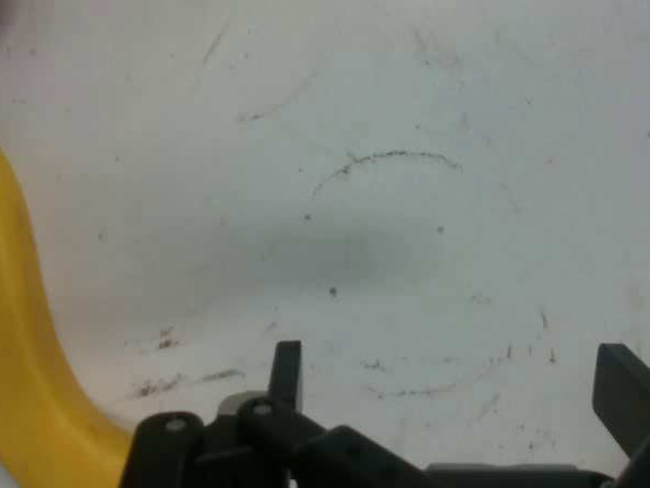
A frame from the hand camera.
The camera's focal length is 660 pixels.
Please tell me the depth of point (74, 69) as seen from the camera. Approximately 30.3 cm.
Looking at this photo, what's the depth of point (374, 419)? 30.1 cm from the camera.
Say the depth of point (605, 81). It's roughly 30.0 cm from the lens.
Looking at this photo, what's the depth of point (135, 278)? Point (135, 278) sits about 30.3 cm away.
